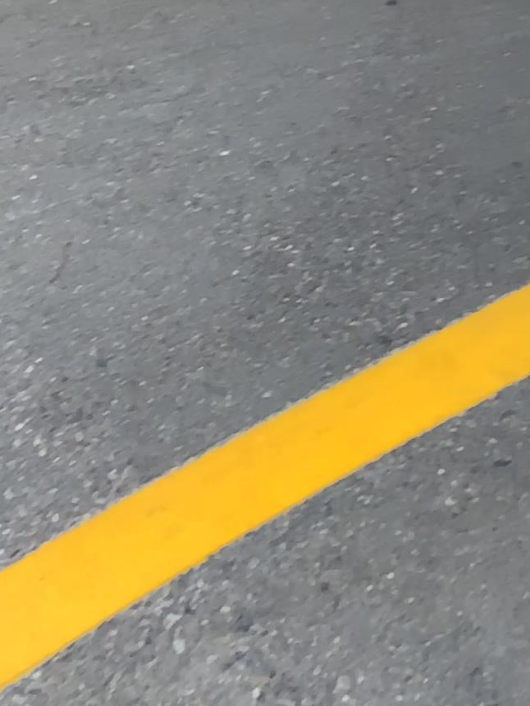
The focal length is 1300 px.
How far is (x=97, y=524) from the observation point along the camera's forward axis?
1.76m

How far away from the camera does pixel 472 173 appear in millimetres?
2518

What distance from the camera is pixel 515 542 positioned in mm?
1759

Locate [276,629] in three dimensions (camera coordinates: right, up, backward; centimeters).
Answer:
(1, -34, -163)

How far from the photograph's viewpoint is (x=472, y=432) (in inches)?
76.2

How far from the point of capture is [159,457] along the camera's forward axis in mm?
1867

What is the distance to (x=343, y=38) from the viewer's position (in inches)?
118

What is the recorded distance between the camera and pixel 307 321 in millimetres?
2124

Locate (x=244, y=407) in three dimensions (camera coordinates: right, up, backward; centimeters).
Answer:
(-3, -8, -195)

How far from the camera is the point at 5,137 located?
257cm

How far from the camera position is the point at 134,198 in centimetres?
240
